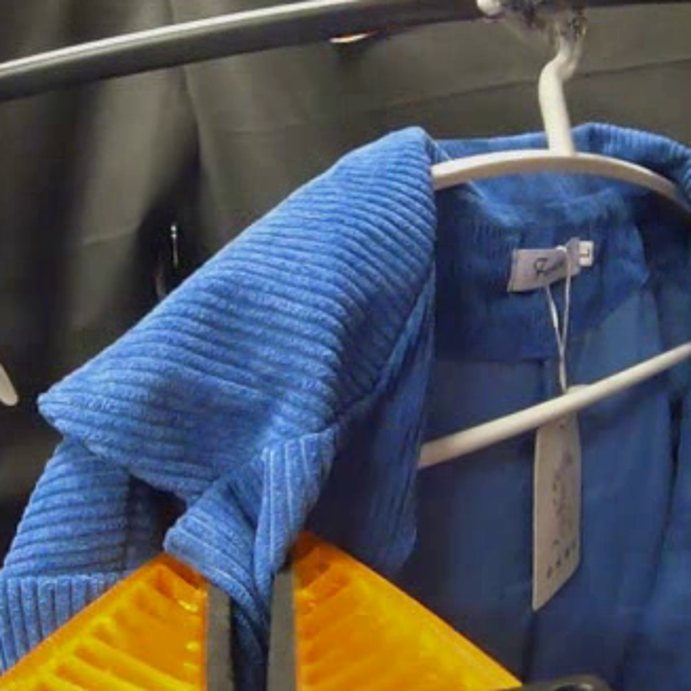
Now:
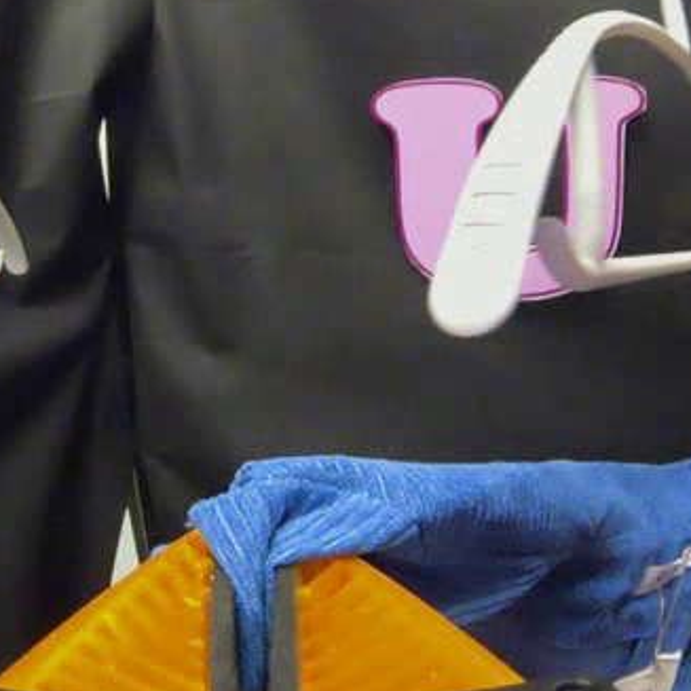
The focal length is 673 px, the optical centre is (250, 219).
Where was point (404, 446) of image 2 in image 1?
hidden
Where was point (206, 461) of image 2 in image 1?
hidden
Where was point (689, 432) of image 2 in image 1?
out of view
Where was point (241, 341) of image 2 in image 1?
hidden
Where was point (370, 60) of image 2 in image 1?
hidden
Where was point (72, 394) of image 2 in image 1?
hidden
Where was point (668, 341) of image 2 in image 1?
out of view
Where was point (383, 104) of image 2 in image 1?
hidden
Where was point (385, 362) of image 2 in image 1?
hidden
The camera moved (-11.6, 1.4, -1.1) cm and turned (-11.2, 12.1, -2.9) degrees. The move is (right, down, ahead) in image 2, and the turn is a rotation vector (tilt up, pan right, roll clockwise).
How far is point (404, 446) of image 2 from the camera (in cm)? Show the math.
Same point in image 1: hidden, so can't triangulate
Depth by eye ≈ 83.8 cm
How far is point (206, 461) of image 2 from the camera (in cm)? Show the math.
Same point in image 1: hidden, so can't triangulate
Depth by eye ≈ 93.1 cm
